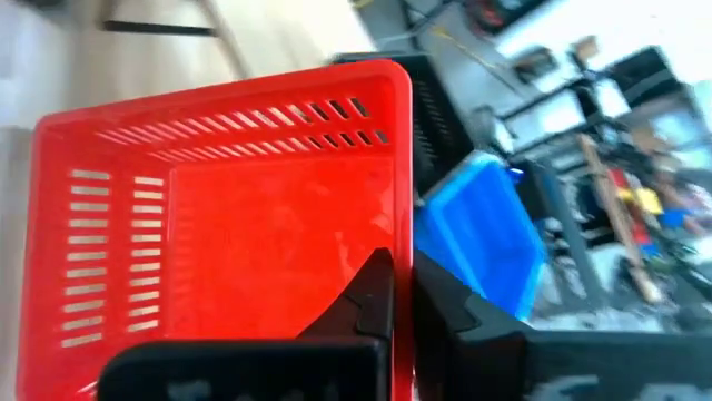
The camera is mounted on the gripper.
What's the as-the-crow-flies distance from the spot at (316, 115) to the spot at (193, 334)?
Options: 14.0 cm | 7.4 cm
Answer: 14.0 cm
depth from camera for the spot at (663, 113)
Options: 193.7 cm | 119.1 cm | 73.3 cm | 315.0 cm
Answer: 315.0 cm
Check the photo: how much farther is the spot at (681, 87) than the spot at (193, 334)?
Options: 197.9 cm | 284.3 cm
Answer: 284.3 cm
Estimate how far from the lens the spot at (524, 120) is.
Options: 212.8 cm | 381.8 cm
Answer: 381.8 cm
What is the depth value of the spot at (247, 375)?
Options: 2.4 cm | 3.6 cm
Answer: 3.6 cm
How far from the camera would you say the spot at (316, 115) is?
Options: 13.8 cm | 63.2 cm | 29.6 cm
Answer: 13.8 cm
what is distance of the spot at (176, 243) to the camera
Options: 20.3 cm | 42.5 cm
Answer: 20.3 cm
